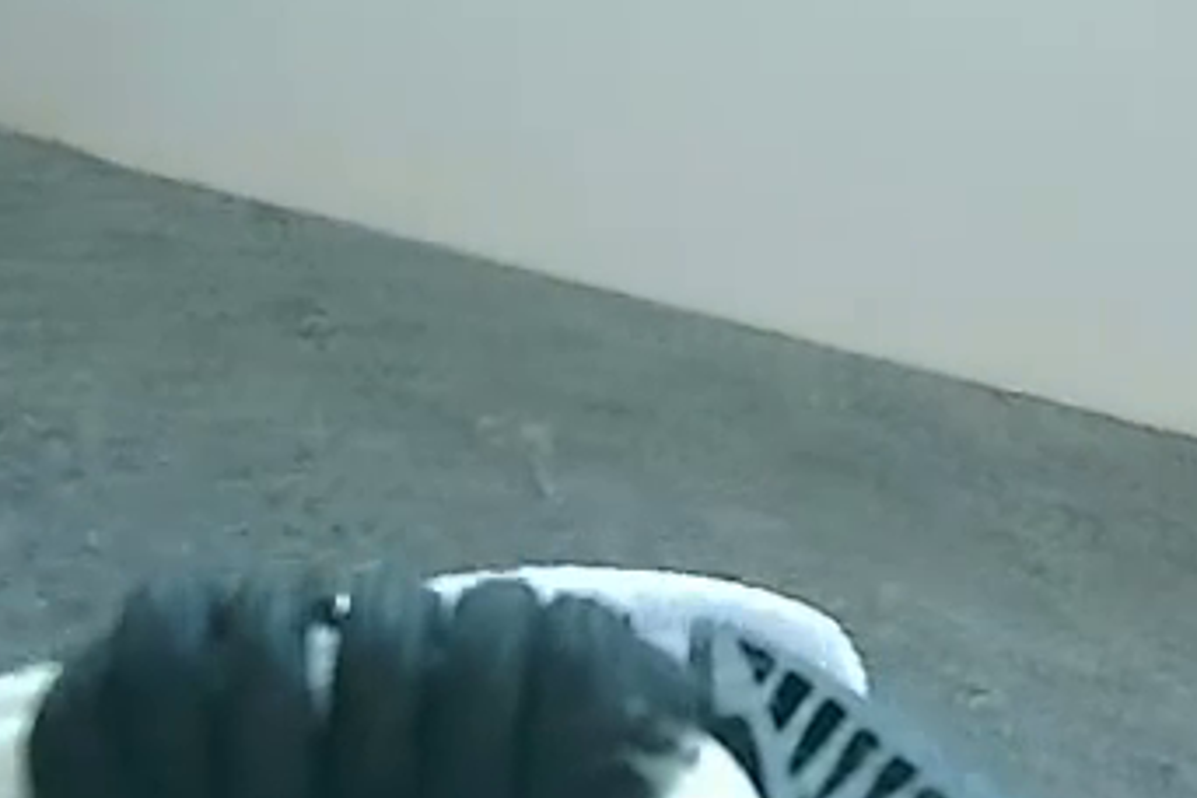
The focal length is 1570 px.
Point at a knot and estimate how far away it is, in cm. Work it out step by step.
Pixel: (362, 733)
Opposite edges: (33, 731), (677, 747)
Span in the image = sqrt((677 - 33)^2 + (747 - 731)^2) = 644 px
Real span: about 4.0 cm
Distance from the camera = focal length * real span / span in the image = 1570 * 4.0 / 644 = 9.8 cm
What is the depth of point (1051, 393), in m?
0.54
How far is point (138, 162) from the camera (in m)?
0.55
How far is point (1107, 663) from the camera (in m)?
0.42
